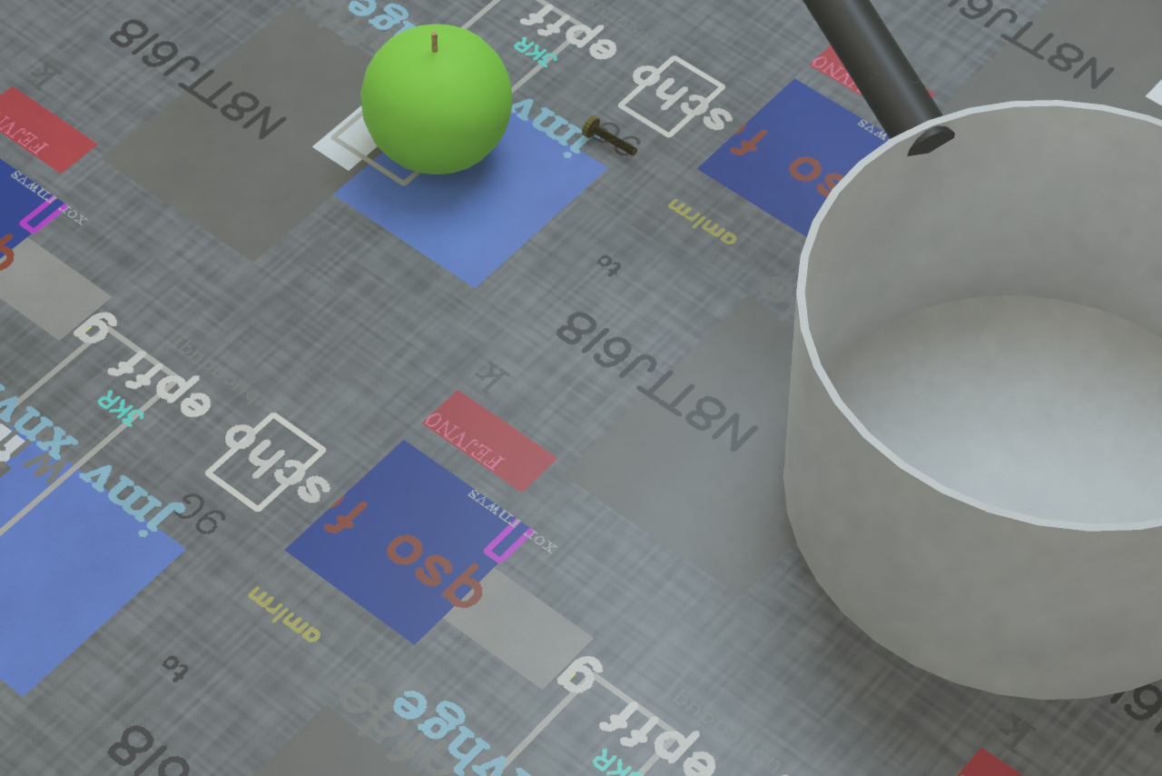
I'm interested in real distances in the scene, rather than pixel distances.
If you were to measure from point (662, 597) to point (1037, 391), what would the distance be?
18.0 centimetres

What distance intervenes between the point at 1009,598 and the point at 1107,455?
0.14 metres

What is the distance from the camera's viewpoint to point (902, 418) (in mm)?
1186

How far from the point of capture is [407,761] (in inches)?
43.03

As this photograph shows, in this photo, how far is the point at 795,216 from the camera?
125.5 centimetres

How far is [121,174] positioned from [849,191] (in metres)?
0.33

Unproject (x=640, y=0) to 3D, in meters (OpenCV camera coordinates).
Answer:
(0.027, -0.173, 1.330)

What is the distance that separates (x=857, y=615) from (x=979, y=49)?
1.015 ft

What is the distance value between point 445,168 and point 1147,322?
29.6 centimetres

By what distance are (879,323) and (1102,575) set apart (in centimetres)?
20.0

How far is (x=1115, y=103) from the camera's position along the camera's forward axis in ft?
4.25

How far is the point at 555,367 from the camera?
1204 mm

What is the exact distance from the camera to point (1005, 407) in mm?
1190

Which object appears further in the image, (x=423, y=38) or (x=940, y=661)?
(x=423, y=38)

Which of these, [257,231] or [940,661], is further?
[257,231]

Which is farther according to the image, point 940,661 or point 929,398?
point 929,398

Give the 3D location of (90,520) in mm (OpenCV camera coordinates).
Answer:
(-190, 51, 1156)

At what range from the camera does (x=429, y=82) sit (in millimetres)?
1223

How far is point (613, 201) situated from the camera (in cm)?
125.8

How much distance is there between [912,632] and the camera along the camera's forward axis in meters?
1.10

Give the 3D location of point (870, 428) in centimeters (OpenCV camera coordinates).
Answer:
(11.5, 1.6, 118.3)
